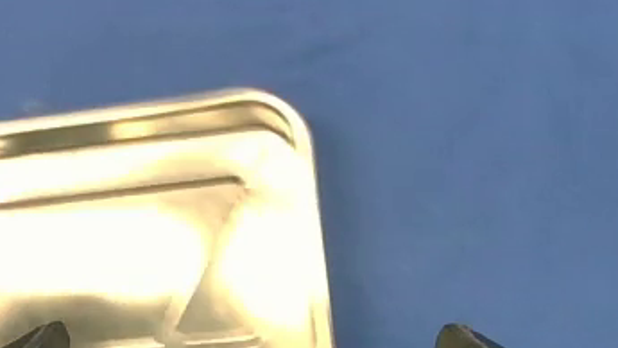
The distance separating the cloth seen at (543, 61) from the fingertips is 30 centimetres.
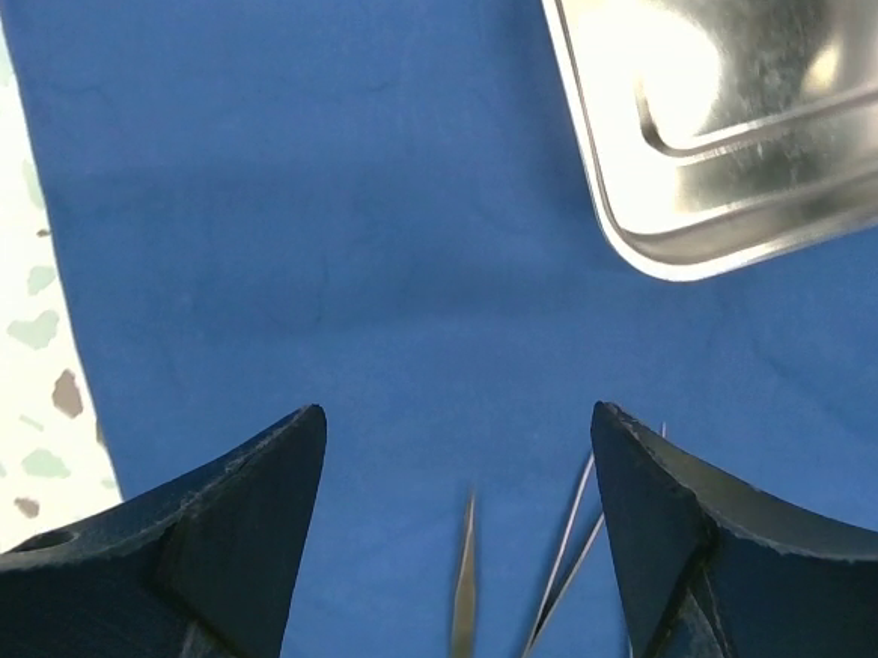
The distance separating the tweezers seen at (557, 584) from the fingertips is 16 centimetres.
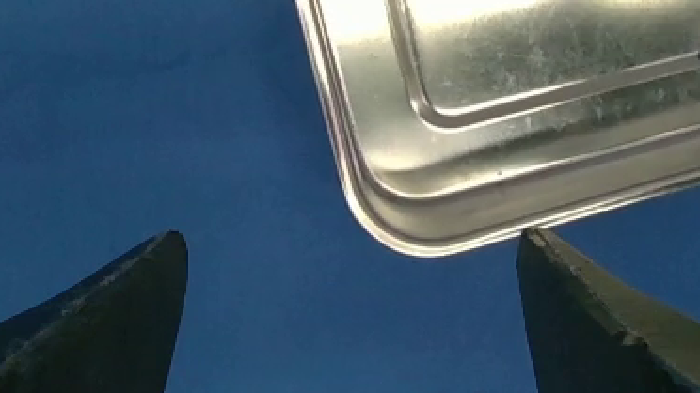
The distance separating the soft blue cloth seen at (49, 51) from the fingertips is 17 centimetres.
